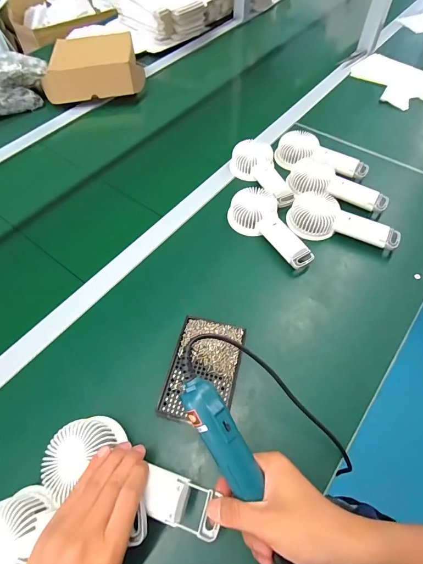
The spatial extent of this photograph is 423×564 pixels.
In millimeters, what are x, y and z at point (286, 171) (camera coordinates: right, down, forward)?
(152, -223, 629)

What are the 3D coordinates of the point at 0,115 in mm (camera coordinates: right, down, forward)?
(-523, -414, 774)

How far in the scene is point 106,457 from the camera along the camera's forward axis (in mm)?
314

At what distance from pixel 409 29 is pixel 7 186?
1.19 m

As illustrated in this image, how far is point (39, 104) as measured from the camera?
79.1 centimetres

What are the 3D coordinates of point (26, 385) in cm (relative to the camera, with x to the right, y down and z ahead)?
(-24.9, 13.9, 41.9)

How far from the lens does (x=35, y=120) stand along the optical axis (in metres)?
0.81

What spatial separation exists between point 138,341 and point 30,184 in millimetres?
433

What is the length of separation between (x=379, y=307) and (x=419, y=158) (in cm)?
40.8

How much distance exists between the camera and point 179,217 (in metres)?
0.58

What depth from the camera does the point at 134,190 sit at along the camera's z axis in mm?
636

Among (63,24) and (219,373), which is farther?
(63,24)

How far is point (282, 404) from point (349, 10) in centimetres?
196.3

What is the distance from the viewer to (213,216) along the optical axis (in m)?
0.58

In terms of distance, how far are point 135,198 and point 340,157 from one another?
0.41m

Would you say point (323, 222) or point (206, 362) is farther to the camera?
point (323, 222)

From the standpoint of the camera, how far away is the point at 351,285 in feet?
1.63

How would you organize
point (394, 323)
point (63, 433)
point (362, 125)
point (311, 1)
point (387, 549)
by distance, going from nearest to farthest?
point (387, 549) → point (63, 433) → point (394, 323) → point (362, 125) → point (311, 1)

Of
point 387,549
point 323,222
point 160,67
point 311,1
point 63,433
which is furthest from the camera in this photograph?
point 311,1

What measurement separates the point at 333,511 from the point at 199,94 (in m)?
1.03

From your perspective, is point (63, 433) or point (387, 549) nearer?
point (387, 549)

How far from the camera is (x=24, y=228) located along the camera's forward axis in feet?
1.89

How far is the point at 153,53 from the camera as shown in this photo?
0.92 metres
